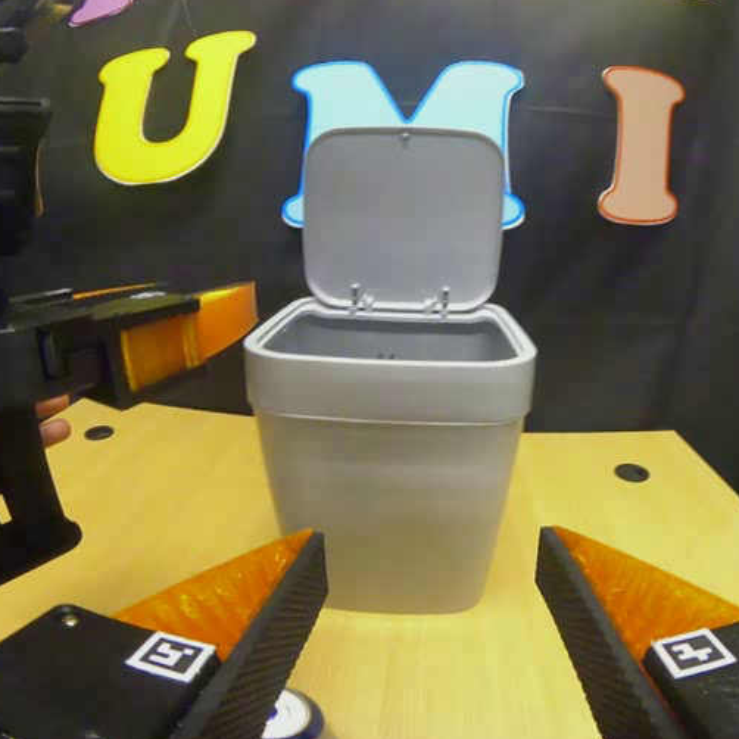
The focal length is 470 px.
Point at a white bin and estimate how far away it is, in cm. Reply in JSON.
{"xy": [404, 218], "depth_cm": 44.2}
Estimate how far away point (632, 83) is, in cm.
58.8
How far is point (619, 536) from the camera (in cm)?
47.4
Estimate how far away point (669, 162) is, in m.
0.628
